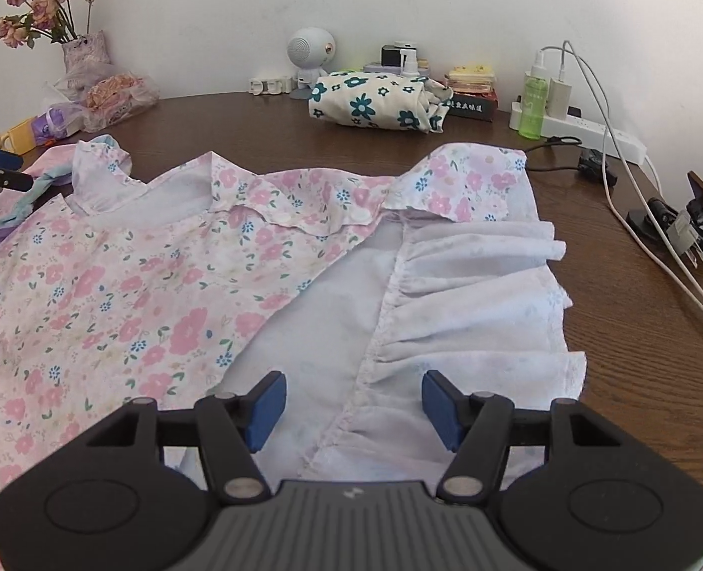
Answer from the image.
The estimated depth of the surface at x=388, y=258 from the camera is 23.7 cm.
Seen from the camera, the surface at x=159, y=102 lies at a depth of 73.1 cm.
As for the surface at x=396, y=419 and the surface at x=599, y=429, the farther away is the surface at x=396, y=419.
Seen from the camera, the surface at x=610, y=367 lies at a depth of 17.5 cm.
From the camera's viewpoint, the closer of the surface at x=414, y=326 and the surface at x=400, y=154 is the surface at x=414, y=326.
